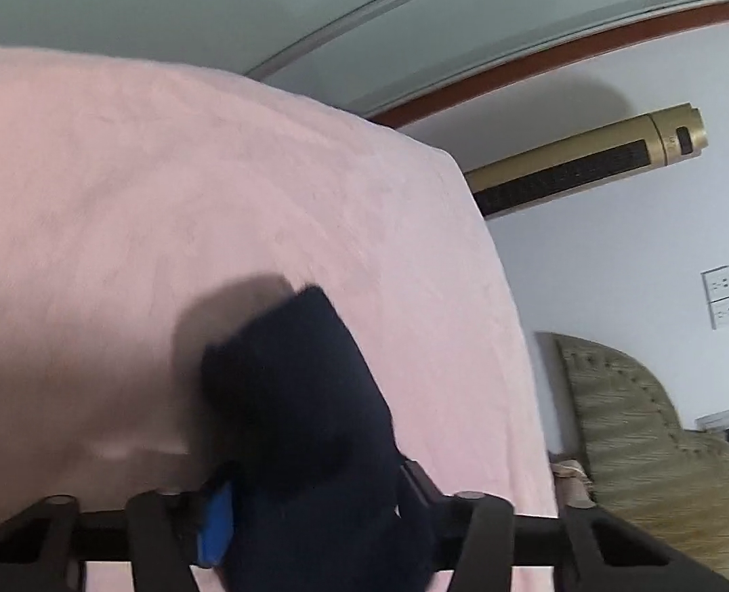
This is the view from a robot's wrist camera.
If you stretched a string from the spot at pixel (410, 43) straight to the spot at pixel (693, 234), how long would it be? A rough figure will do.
898 mm.
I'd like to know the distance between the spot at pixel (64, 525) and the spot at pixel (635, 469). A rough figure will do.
1578 mm.
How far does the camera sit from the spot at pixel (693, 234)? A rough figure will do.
1162 mm.
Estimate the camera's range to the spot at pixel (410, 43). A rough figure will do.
891 mm.
